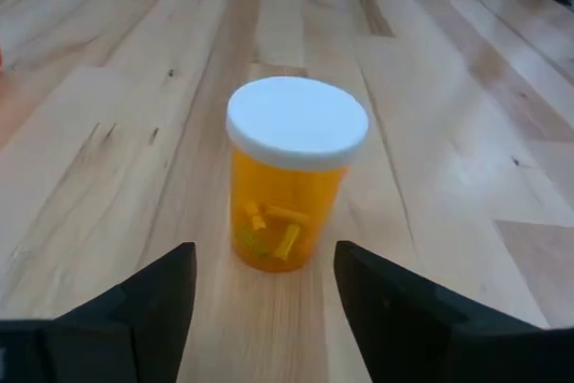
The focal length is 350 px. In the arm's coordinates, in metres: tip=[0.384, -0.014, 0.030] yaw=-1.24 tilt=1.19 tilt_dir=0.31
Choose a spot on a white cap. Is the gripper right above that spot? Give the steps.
White cap: pixel (297, 119)
Spot straight below the gripper: (259, 313)
Offset right in the image ≈ 0.005 m
Offset up in the image ≈ 0.021 m
Image right, in the arm's axes = (cos(yaw), sin(yaw)) = (cos(-1.24), sin(-1.24)) = (0.325, -0.946)
Image up, in the arm's axes = (-sin(yaw), cos(yaw)) = (0.946, 0.325)
Move = offset right × image right + offset up × image up = 0.005 × (0.325, -0.946) + 0.021 × (0.946, 0.325) = (0.021, 0.002) m
New position = tip + move = (0.384, -0.014) + (0.021, 0.002) = (0.405, -0.012) m
Distance to move = √(0.021² + 0.002²) = 0.021 m
Lined up (within 0.02 m)? 0.021 ≥ 0.02, so no
